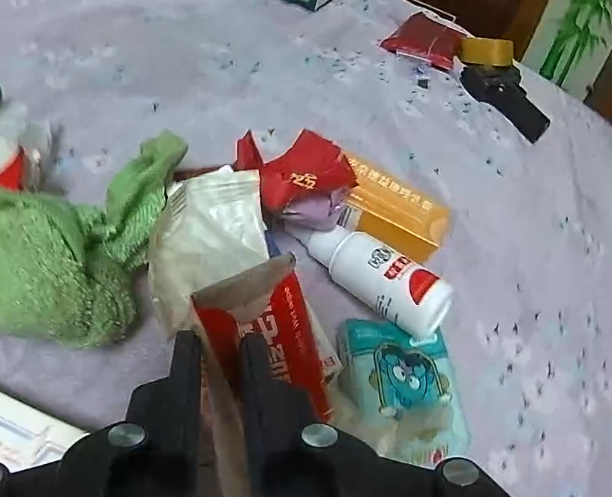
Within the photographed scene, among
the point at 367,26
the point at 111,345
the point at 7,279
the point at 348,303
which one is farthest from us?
the point at 367,26

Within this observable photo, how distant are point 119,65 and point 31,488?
0.348 metres

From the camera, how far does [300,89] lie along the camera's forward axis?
37.2 centimetres

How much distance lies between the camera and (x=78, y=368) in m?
0.176

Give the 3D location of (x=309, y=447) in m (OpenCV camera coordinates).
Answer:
(0.002, 0.036, 0.077)

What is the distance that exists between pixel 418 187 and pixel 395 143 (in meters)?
0.050

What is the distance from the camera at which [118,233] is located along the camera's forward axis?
0.175m

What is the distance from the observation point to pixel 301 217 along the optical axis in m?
0.221

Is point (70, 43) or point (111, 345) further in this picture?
point (70, 43)

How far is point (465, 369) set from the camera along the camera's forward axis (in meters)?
0.235

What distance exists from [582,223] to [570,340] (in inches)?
5.85

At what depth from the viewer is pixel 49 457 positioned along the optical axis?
0.444 feet

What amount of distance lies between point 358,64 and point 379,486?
0.430 meters

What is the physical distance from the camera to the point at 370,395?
186 millimetres

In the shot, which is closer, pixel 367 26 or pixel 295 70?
pixel 295 70

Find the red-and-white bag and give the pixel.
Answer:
(259, 307)

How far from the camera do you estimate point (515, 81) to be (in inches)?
19.88

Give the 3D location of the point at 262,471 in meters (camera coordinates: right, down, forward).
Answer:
(-0.006, 0.039, 0.074)
